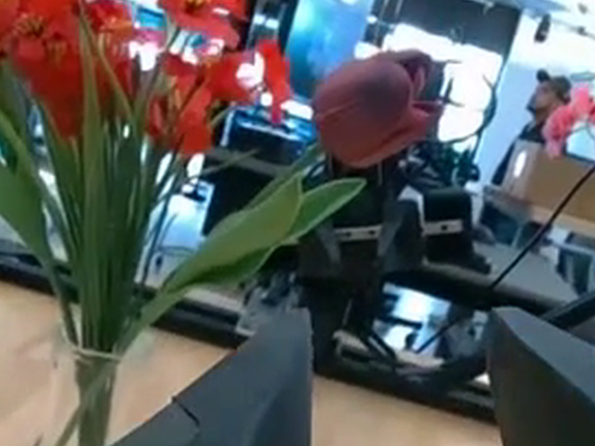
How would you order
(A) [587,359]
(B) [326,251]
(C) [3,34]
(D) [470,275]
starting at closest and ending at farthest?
1. (A) [587,359]
2. (C) [3,34]
3. (B) [326,251]
4. (D) [470,275]

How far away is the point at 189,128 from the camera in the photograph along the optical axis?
29.5cm

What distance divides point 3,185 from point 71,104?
42mm

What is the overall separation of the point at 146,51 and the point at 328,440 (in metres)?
0.43

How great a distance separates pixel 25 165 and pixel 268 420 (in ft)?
0.78

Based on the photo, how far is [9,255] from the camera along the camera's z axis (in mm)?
803

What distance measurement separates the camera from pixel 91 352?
0.31 meters

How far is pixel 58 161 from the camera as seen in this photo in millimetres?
298

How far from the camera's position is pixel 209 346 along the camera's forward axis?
29.93 inches

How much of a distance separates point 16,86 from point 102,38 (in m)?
0.04

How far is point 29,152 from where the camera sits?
0.936 ft

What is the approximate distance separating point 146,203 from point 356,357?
53.3 centimetres

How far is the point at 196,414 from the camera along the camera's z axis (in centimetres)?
7.2

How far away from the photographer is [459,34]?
478.7 cm

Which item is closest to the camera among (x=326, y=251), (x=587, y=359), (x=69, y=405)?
(x=587, y=359)

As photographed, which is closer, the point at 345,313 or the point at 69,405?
the point at 69,405

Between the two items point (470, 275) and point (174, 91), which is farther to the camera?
point (470, 275)

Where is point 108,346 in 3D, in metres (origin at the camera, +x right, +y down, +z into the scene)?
(-0.083, 0.054, 0.316)

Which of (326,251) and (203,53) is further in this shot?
(326,251)

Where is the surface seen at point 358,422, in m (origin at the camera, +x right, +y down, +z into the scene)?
(0.059, 0.189, 0.671)

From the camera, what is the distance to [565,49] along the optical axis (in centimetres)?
469.5

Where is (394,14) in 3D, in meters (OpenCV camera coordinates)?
(0.660, -1.416, 4.812)

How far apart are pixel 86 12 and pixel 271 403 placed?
234 mm
